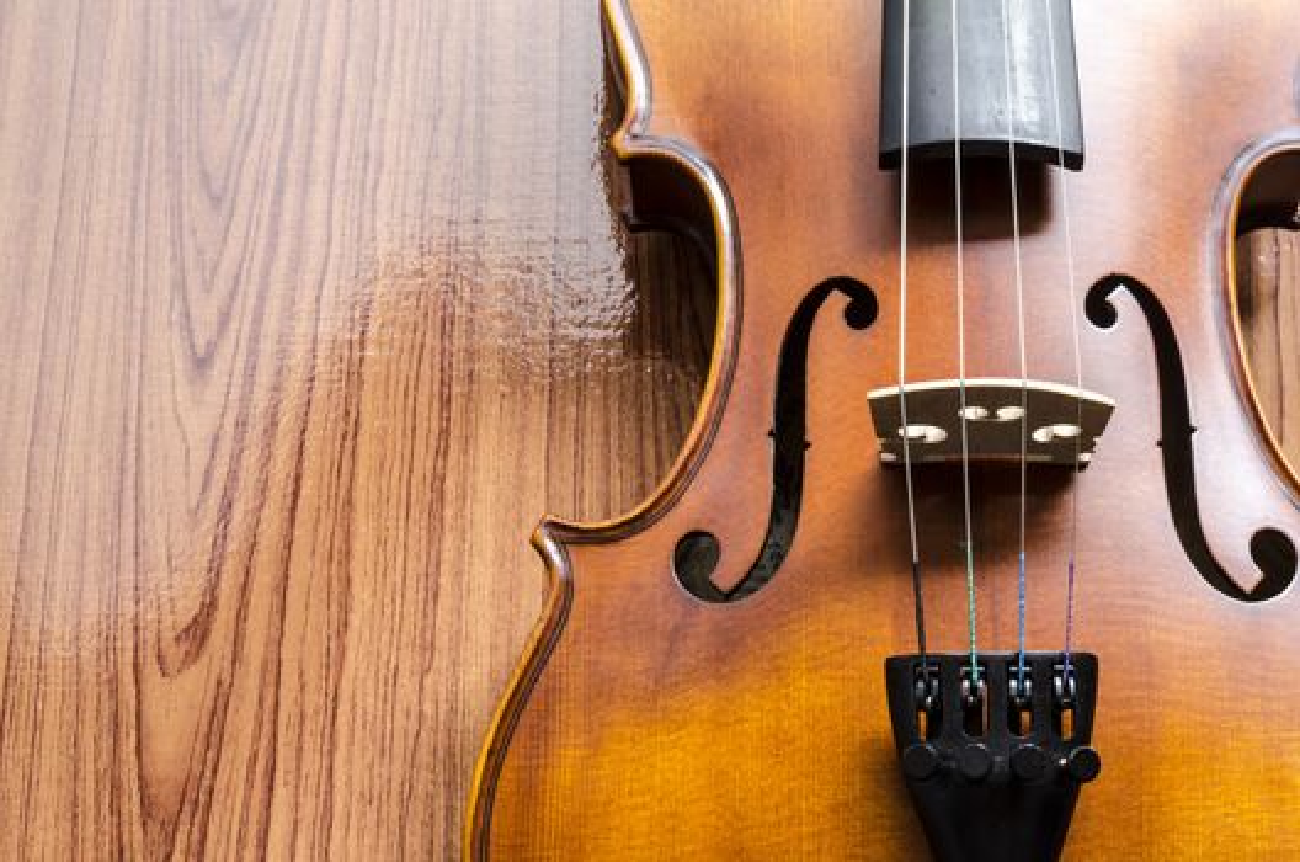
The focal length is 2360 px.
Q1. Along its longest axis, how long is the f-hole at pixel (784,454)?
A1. Roughly 7.0 cm.

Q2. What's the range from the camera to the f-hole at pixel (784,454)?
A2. Roughly 47.4 cm.

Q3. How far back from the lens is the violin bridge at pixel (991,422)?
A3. Roughly 45.8 cm.

